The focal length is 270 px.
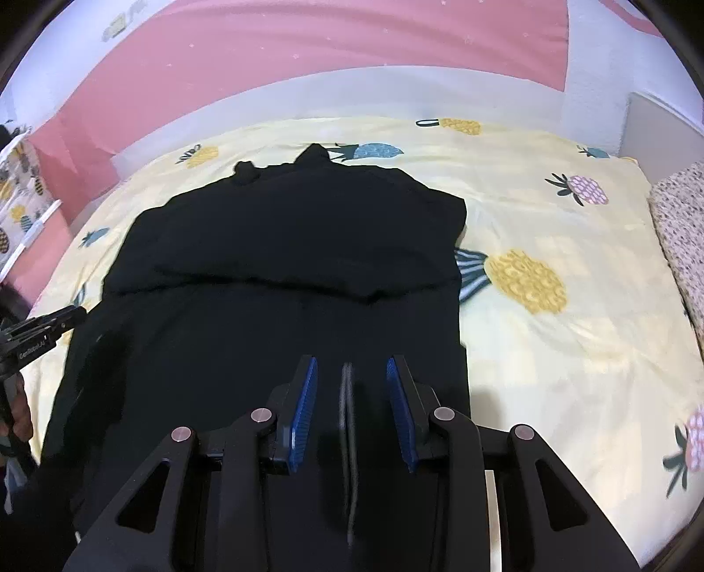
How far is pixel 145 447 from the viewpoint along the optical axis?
155 millimetres

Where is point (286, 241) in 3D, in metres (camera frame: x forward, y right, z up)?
(0.265, -0.064, 0.056)

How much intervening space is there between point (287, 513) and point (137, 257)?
0.410 m

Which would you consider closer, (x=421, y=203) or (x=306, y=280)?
(x=306, y=280)

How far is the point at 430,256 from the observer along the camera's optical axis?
262 mm

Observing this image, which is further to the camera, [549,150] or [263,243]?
[549,150]

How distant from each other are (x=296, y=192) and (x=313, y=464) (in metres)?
0.270

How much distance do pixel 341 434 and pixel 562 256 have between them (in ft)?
1.214

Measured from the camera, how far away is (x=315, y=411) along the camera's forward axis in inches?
7.01

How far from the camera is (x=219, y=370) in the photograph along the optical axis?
0.207 m

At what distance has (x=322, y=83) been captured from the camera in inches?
22.55

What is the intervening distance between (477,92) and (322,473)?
2.807 ft

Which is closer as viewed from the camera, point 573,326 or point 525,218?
point 573,326

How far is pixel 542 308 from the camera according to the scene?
0.247m

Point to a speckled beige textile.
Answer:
[680, 229]

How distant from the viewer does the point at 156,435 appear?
6.47 inches

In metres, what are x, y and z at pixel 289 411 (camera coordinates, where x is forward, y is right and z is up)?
(0.073, -0.018, -0.034)

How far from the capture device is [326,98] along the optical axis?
1.996 feet
